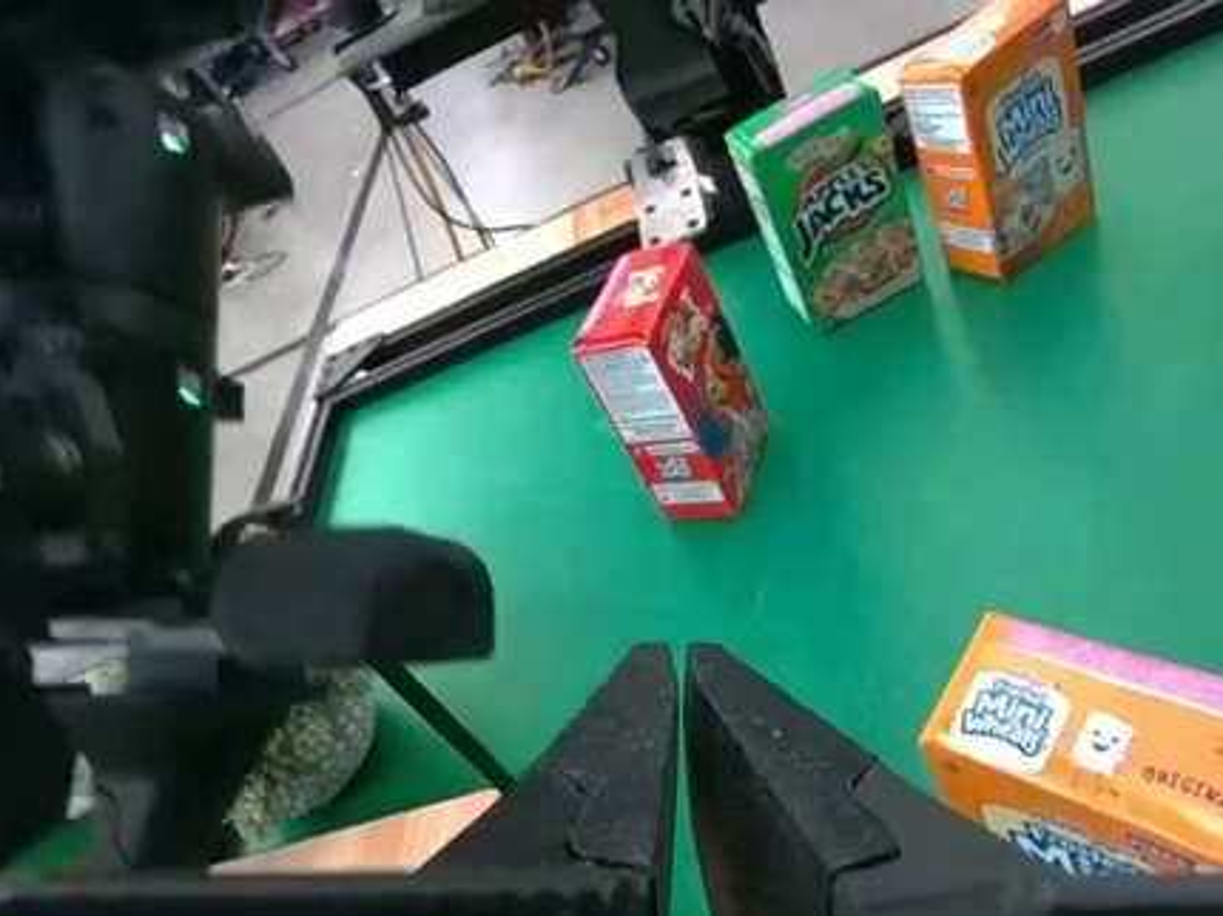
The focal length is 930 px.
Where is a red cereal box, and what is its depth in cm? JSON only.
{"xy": [658, 357], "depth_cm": 40.7}
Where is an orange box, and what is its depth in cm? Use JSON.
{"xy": [1119, 758], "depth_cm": 19.6}
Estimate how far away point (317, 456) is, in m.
0.699
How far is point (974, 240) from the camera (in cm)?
49.3
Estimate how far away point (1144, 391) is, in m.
0.411
